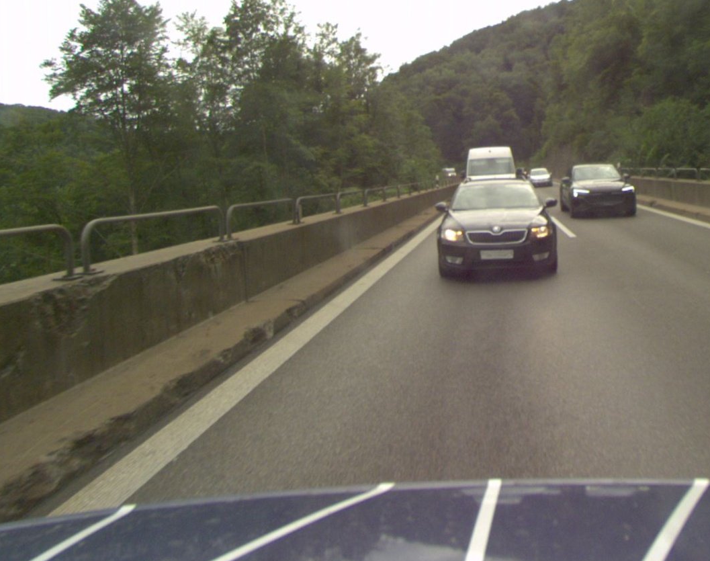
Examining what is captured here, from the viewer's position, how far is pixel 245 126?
172 feet

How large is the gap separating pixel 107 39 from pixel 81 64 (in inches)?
101

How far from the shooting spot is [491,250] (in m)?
8.17

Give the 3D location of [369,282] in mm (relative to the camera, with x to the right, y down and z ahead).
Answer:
(335, 16, 9989)

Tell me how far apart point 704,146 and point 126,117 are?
139 feet

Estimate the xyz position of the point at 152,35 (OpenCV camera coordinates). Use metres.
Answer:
(-15.64, -19.67, 51.42)

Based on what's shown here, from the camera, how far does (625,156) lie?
37250 millimetres

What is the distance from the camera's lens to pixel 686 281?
7.91m

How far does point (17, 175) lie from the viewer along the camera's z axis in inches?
2166

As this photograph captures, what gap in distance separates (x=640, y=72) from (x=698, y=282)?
47522 mm

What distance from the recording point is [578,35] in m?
57.7

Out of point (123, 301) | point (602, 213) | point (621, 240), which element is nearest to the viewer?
point (123, 301)

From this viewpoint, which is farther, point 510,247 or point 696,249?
point 696,249

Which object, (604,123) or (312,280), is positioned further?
(604,123)

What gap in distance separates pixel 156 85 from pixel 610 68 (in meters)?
40.2

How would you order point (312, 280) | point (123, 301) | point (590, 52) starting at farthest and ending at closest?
point (590, 52) → point (312, 280) → point (123, 301)

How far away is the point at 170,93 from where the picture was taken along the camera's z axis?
50076mm

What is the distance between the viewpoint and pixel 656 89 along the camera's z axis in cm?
4310

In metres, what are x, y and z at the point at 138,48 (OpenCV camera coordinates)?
(-14.87, -16.73, 46.34)

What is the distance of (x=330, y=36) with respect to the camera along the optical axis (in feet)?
191

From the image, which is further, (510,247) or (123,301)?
(510,247)

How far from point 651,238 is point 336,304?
25.2 feet

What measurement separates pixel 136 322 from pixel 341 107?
56.0 metres
